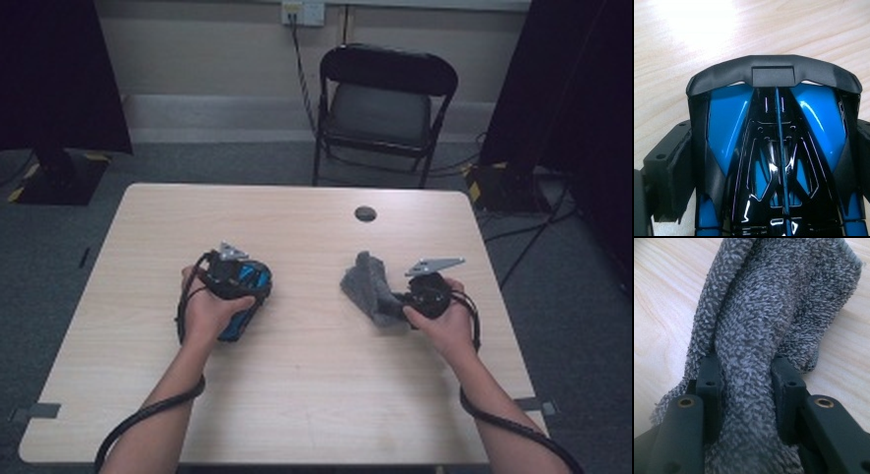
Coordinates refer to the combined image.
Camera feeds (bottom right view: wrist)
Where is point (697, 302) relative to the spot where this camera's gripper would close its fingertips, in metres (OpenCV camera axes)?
(-0.038, -0.050, 0.057)

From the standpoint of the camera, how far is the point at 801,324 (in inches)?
4.60

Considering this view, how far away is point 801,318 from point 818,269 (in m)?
0.03

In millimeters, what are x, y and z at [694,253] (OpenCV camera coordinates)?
(-55, -99, 199)

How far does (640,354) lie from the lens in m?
0.15

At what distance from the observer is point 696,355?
0.10 m

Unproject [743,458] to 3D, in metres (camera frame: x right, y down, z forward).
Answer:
(-0.003, 0.036, 0.074)

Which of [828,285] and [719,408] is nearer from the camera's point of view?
[719,408]

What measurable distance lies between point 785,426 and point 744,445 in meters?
0.02

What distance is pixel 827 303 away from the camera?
0.371 ft

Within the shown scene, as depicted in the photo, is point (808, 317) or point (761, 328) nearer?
point (761, 328)

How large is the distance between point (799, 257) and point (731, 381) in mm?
62

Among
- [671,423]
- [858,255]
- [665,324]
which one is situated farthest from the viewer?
[858,255]

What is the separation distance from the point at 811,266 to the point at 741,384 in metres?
0.07

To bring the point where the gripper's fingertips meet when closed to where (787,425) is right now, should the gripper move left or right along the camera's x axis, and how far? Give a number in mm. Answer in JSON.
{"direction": "right", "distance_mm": 19}

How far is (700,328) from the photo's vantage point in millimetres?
92

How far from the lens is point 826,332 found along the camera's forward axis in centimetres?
14.9

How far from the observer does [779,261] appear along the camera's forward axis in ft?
0.31

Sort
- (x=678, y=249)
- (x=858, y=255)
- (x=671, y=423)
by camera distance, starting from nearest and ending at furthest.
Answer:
(x=671, y=423), (x=858, y=255), (x=678, y=249)

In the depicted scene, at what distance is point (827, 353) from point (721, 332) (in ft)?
0.25

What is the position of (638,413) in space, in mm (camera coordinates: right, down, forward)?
(-72, 37, 128)

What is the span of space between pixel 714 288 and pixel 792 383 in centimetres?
5.0

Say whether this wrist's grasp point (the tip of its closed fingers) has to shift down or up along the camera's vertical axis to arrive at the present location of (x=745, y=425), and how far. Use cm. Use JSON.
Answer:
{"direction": "down", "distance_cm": 1.9}

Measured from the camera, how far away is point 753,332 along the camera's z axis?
90mm

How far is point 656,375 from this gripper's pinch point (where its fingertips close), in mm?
66

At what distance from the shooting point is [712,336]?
0.312 ft

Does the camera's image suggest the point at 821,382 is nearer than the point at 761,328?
No
